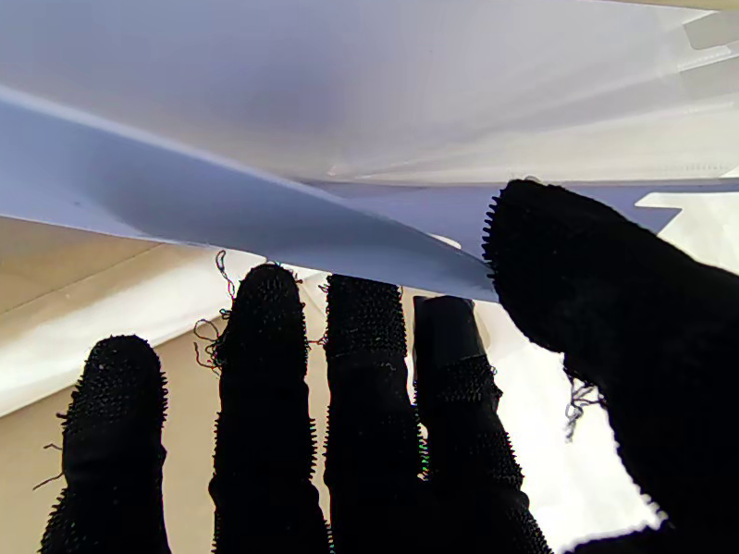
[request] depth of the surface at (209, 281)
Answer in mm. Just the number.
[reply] 415
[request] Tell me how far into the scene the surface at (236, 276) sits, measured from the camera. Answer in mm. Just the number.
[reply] 417
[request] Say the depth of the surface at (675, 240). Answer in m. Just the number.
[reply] 0.496
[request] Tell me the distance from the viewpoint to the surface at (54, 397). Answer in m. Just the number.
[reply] 0.394
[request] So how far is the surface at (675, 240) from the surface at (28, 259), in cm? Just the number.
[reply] 58.2
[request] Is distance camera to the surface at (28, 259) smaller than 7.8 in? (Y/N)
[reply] N.
